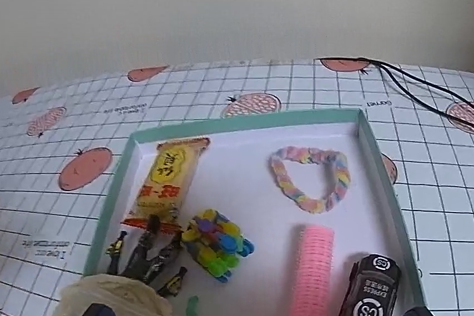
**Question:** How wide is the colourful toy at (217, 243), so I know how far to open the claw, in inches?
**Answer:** Approximately 1.7 in.

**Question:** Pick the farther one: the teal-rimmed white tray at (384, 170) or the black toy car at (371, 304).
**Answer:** The teal-rimmed white tray.

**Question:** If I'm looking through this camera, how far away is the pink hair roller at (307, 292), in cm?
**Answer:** Approximately 20.3 cm.

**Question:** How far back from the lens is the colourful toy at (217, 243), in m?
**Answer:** Approximately 0.224 m.

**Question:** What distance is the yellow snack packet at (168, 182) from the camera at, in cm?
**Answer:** Approximately 27.6 cm.

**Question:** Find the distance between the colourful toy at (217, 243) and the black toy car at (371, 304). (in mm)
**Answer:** Approximately 105 mm.

